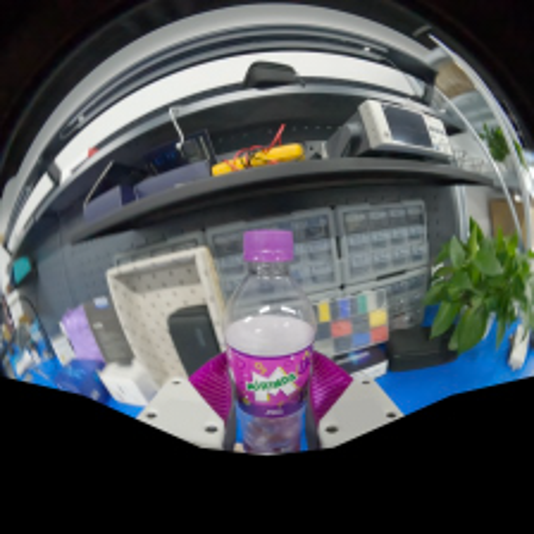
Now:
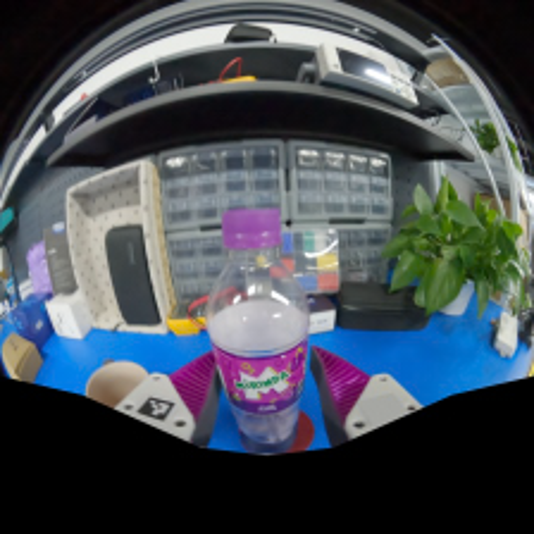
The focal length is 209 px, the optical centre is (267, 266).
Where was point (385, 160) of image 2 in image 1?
[420, 208]
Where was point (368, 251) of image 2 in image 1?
[409, 295]
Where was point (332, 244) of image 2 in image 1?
[382, 303]
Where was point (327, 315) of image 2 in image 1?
[381, 366]
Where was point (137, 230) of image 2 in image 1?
[203, 316]
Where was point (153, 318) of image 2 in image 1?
hidden
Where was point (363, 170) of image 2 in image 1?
[402, 222]
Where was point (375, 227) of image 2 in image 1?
[414, 274]
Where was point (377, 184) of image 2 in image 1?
[415, 234]
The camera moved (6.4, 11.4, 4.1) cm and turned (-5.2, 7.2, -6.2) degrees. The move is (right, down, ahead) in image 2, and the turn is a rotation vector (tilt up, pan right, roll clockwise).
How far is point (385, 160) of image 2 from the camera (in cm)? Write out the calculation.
Match in image 1: (420, 208)
Lens distortion: too large to triangulate
Depth by eye ≈ 41.4 cm
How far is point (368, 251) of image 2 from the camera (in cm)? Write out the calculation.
Match in image 1: (409, 295)
Lens distortion: too large to triangulate
Depth by eye ≈ 48.7 cm
